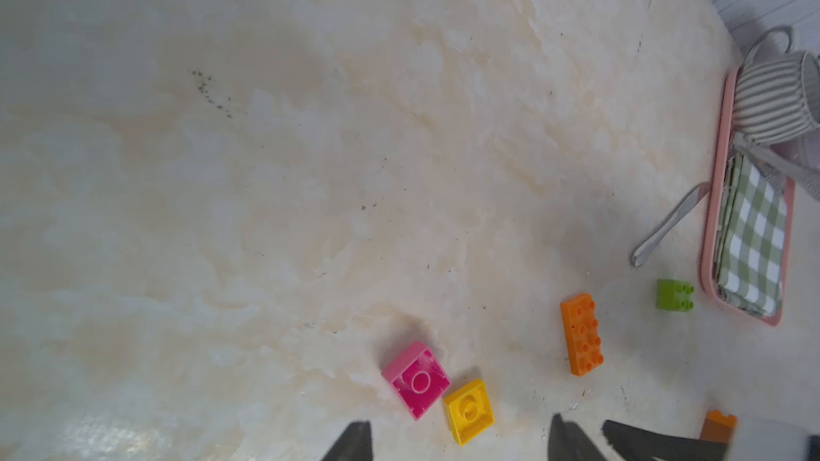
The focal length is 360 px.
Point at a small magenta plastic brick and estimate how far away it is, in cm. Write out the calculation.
Position in the image: (417, 378)
Edge pixels: (400, 354), (435, 401)
Apparent size = √((435 - 400)² + (401 - 354)²) = 59 px
True size ≈ 3.7 cm
Distance = focal length · true size / apparent size = 360 · 3.7 / 59 = 22.6 cm
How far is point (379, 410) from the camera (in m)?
0.23
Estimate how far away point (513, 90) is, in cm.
29.7
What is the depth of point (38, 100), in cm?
15.8
